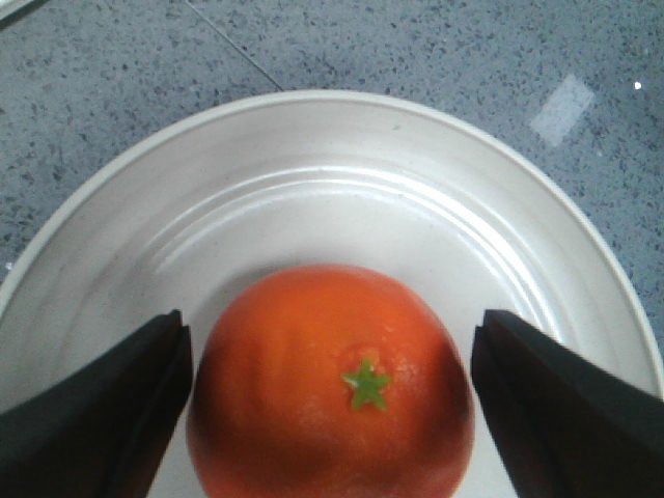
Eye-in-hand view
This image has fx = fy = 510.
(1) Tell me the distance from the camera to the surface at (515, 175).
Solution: 176mm
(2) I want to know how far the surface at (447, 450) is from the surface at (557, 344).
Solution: 36mm
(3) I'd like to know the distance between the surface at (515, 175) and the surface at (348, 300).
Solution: 90mm
